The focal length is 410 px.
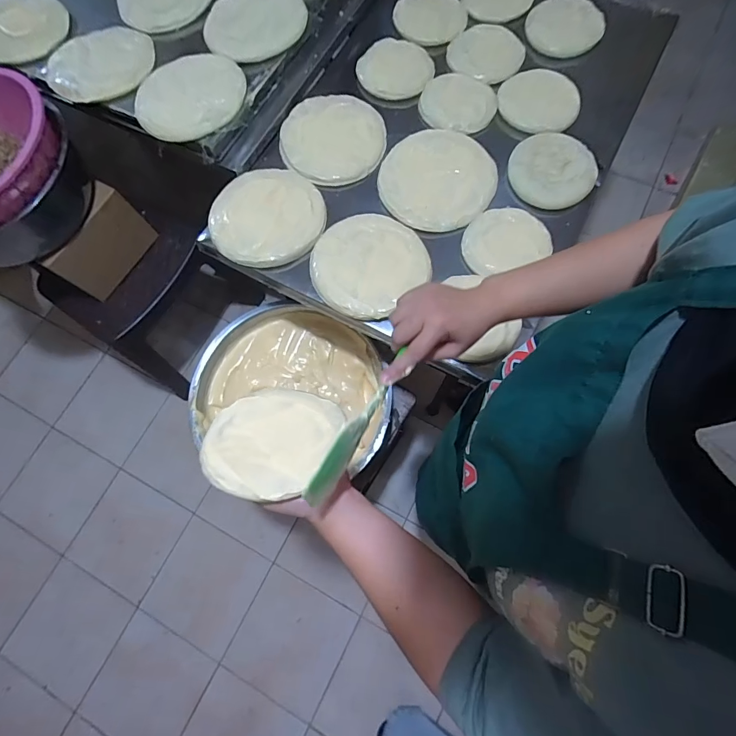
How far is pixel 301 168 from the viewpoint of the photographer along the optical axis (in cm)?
76.4

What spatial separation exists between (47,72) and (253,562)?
1.29 metres

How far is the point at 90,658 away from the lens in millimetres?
1188

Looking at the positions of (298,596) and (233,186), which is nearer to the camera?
(233,186)

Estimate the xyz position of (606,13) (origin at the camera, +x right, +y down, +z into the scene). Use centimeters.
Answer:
(48.1, -71.5, 82.6)

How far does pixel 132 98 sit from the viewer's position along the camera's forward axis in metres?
0.76

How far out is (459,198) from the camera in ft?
2.41

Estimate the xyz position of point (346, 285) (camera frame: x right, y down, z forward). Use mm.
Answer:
(-35, -136, 673)

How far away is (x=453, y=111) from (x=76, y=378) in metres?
1.45

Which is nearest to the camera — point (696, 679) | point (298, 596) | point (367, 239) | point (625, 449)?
point (696, 679)

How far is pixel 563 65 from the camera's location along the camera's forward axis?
82.4cm

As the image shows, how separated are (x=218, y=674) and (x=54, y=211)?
126.0 cm

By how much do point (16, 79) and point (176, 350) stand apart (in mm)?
825

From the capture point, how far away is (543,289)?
1.344ft

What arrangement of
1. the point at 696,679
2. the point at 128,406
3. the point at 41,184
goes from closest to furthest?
the point at 696,679, the point at 41,184, the point at 128,406

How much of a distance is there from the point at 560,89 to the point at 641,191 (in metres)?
1.02

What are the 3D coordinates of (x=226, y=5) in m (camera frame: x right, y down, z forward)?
(-0.269, -0.690, 0.780)

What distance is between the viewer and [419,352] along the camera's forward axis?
391mm

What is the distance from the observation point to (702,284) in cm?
23.8

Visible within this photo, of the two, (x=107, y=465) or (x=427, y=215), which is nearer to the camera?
(x=427, y=215)

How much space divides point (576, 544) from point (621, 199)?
177.0 centimetres

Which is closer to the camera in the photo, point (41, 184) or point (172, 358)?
point (41, 184)

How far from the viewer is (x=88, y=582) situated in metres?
1.25
